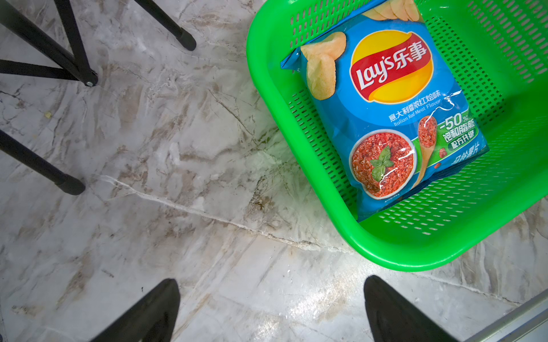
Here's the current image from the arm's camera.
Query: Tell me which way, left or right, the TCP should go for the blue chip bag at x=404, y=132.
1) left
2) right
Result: 2)
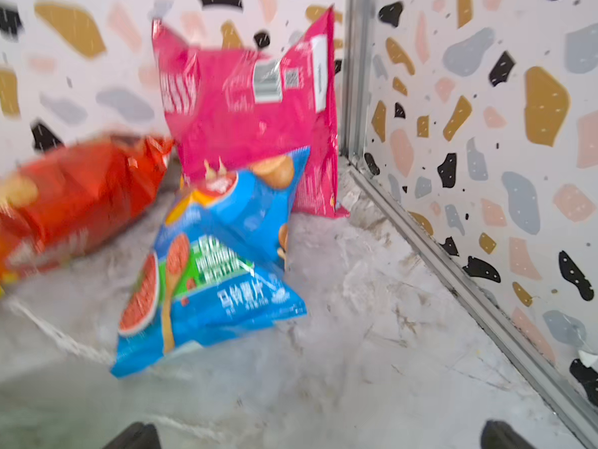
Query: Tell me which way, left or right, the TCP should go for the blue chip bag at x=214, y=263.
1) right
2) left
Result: 2)
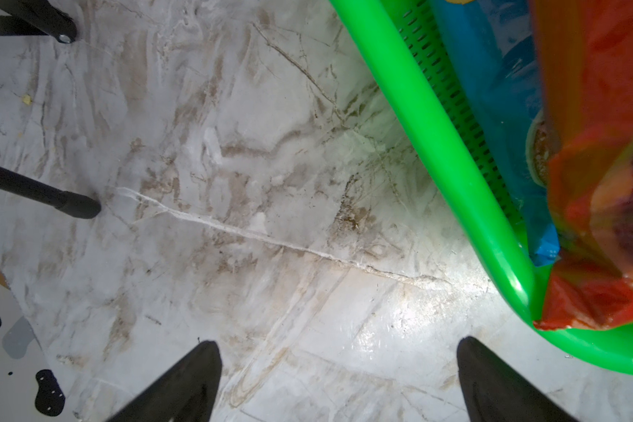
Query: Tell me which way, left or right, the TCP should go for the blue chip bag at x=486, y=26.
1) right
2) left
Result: 1)
